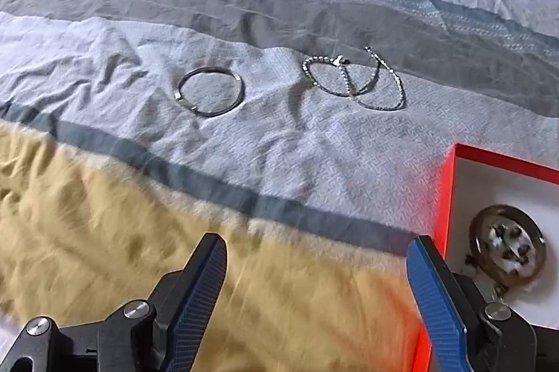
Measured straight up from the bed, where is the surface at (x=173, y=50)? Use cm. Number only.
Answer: 0
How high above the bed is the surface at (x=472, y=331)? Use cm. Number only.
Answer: 16
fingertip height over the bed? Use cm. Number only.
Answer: 12
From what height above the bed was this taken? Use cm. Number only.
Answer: 24
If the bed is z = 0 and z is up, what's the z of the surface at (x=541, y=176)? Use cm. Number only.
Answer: 3
